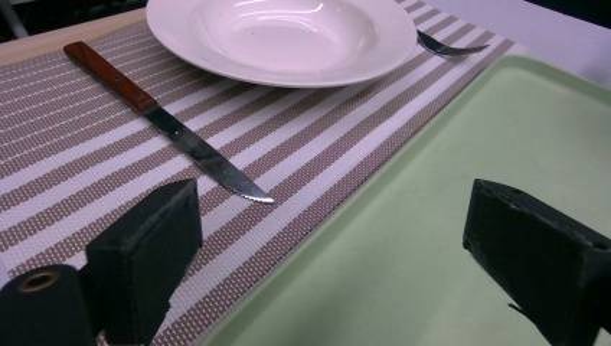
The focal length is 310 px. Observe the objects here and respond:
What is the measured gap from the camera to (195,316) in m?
0.13

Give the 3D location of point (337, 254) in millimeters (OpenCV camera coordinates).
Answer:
(17, 41, 154)

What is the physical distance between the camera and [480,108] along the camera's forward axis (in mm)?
245

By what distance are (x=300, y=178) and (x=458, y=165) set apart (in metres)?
0.10

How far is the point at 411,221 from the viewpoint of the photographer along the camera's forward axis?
0.17 metres

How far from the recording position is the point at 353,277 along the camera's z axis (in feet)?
0.48

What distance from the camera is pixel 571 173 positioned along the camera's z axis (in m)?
0.21

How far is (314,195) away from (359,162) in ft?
0.13

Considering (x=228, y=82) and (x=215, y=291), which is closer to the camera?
(x=215, y=291)

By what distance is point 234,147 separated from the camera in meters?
0.20

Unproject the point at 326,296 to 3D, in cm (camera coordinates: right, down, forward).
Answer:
(1.0, 5.6, 14.1)

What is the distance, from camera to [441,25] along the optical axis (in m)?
0.34

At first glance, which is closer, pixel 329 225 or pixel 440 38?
pixel 329 225

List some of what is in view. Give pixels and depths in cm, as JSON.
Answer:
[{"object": "striped placemat", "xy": [88, 173], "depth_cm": 17.2}, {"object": "steak knife", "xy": [169, 126], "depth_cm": 19.7}]

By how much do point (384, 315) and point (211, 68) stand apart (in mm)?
163

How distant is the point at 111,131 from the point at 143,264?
0.17 metres

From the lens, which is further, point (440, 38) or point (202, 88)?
point (440, 38)

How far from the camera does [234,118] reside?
0.699ft
